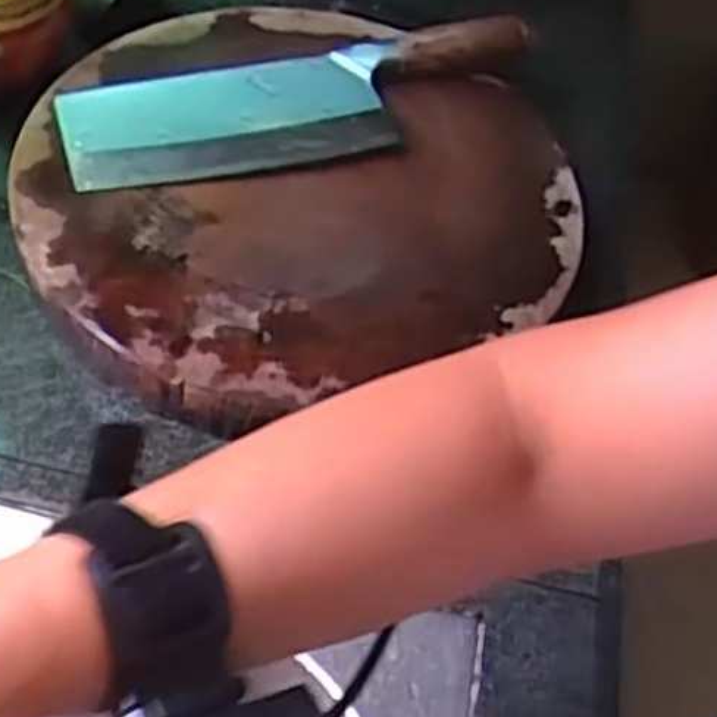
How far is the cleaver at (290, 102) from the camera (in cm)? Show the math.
Endpoints: (55, 126), (529, 40)
Real size ≈ 31.1 cm
Size in pixels = √((529 - 55)² + (126 - 40)²) = 482 px
Focal length ≈ 1030 px
Depth = focal length · real size / size in pixels = 1030 · 31.1 / 482 = 66.5 cm
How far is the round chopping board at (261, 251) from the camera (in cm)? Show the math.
Endpoints: (10, 222), (585, 222)
Real size ≈ 36.2 cm
Size in pixels = 585 - 10 = 575 px
Depth = focal length · real size / size in pixels = 1030 · 36.2 / 575 = 64.8 cm
